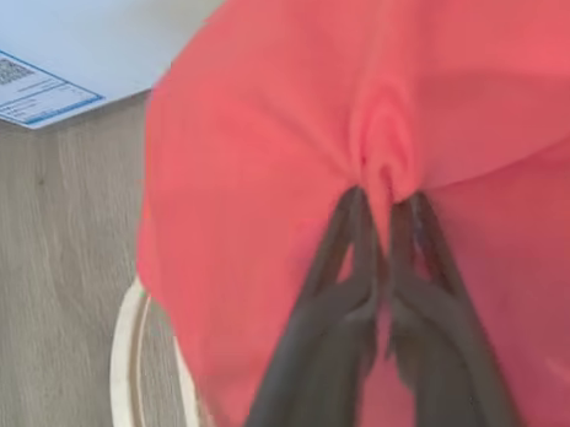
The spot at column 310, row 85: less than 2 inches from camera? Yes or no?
no
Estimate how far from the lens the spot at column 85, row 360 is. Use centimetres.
The depth is 47.6 centimetres.
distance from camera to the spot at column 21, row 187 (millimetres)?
526 millimetres.
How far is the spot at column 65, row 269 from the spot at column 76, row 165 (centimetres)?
Just about 7.9 centimetres.
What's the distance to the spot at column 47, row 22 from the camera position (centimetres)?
It's 34.6 centimetres away.
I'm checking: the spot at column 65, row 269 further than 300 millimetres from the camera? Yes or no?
yes
